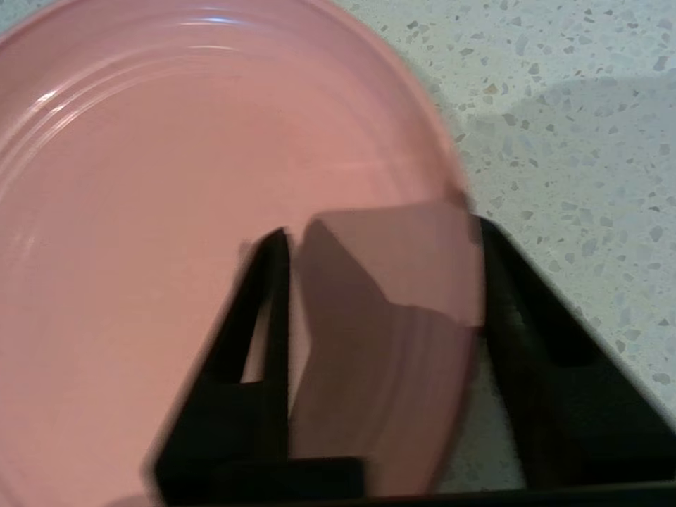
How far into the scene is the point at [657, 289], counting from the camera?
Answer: 12.2 centimeters
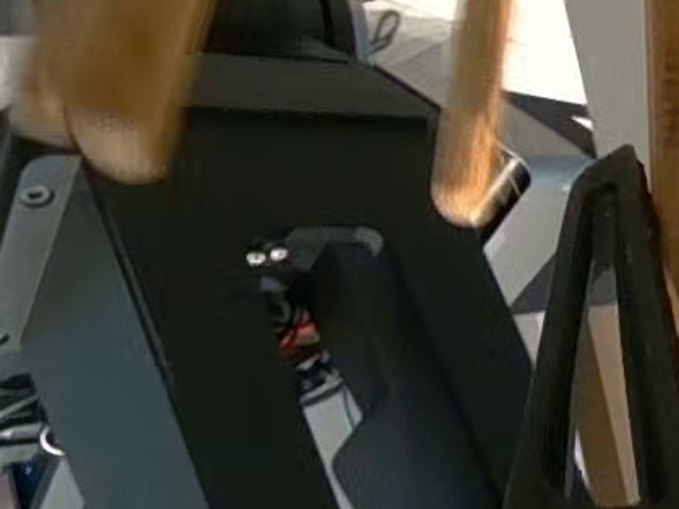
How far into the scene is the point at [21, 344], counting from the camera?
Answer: 46.6 centimeters
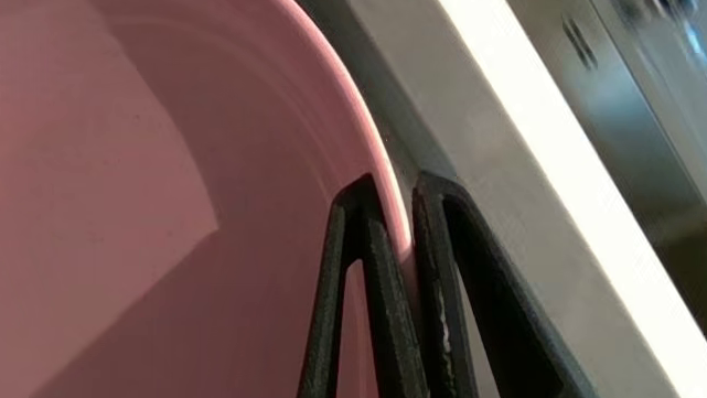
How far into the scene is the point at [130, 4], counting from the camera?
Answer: 16.3 centimeters
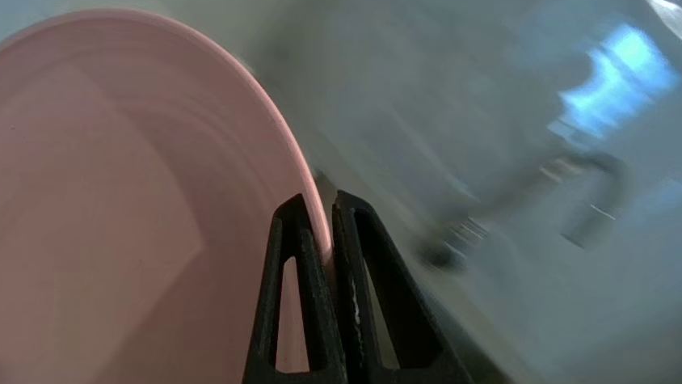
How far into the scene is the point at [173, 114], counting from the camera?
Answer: 15.5 centimeters
